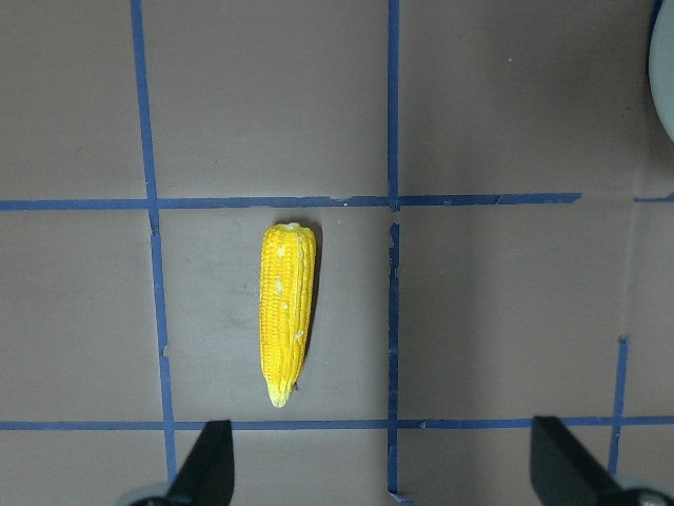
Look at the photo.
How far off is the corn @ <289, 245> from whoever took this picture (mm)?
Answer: 457mm.
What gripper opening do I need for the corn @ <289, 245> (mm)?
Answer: 49mm.
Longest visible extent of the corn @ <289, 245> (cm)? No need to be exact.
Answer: 18cm.
